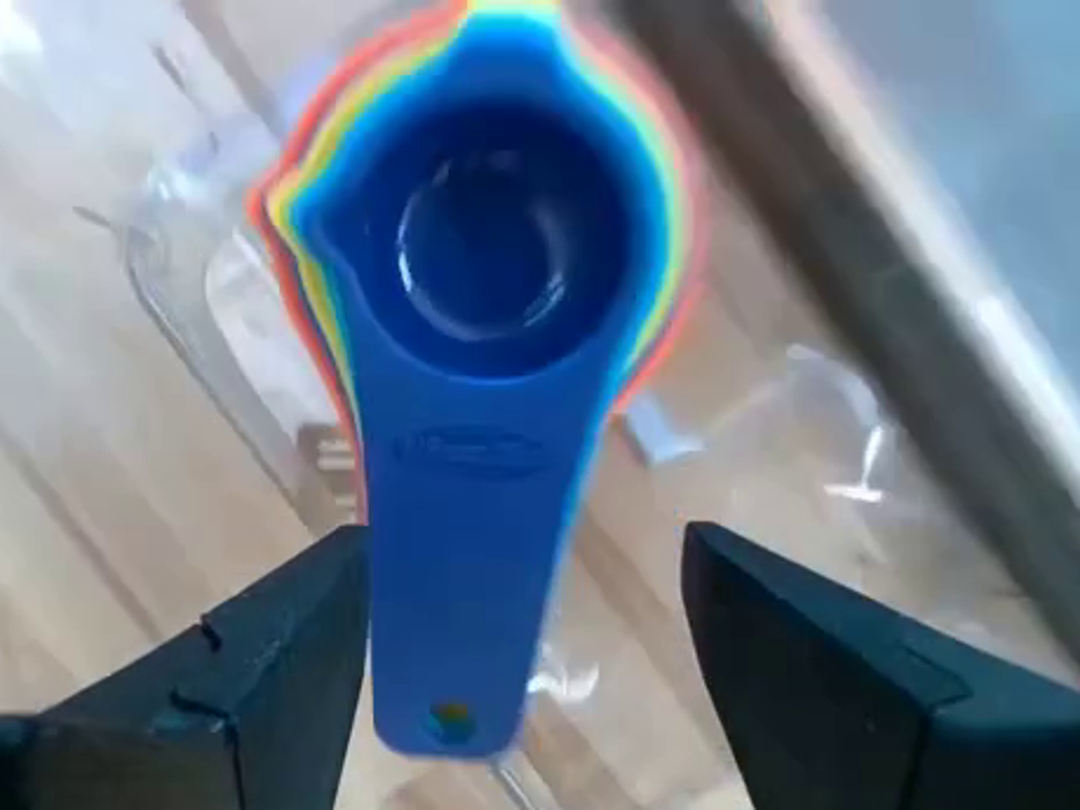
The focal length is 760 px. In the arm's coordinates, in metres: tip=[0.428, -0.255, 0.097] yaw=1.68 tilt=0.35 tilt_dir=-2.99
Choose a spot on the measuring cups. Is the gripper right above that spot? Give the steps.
Measuring cups: at (484, 224)
Where the gripper would land: (523, 529)
Offset right in the picture ≈ -0.006 m
Offset up in the picture ≈ 0.054 m
Picture right, in the arm's axes = (cos(yaw), sin(yaw)) = (cos(1.68), sin(1.68)) = (-0.109, 0.994)
Picture up, in the arm's axes = (-sin(yaw), cos(yaw)) = (-0.994, -0.109)
Move = offset right × picture right + offset up × picture up = -0.006 × (-0.109, 0.994) + 0.054 × (-0.994, -0.109) = (-0.053, -0.012) m
Goal = tip + move = (0.428, -0.255) + (-0.053, -0.012) = (0.375, -0.267) m
Length of the move = √((-0.053)² + (-0.012)²) = 0.054 m
Lined up (within 0.02 m)? 0.054 ≥ 0.02, so no
